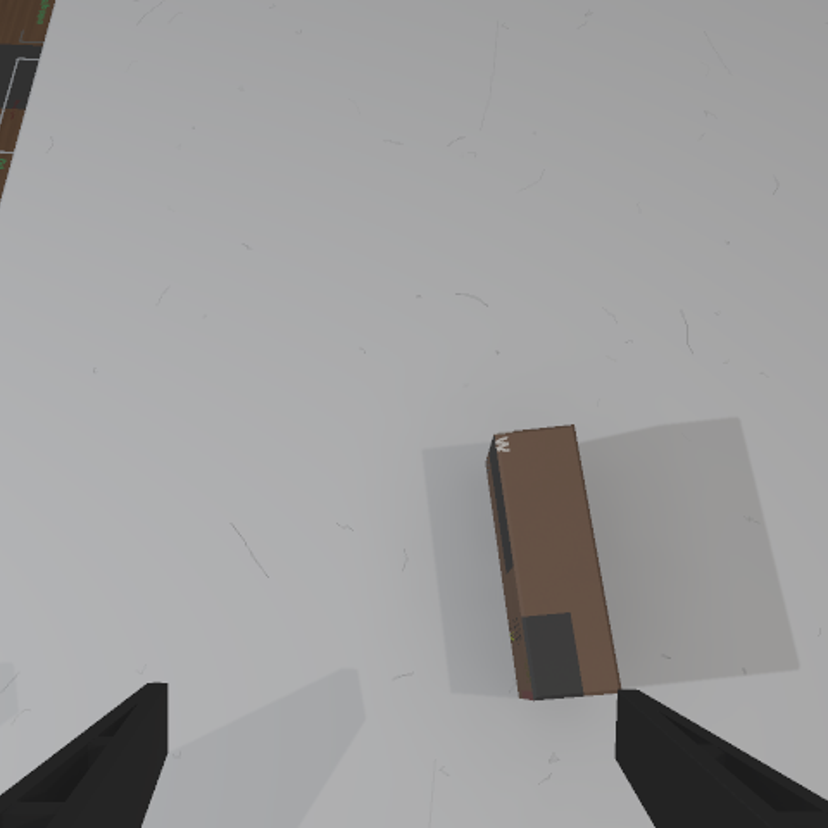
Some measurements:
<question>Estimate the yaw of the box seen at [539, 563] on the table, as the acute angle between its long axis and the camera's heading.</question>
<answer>5 deg</answer>
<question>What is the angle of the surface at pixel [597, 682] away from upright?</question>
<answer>89 deg</answer>
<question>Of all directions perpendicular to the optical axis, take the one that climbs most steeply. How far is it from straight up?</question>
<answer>73 deg</answer>
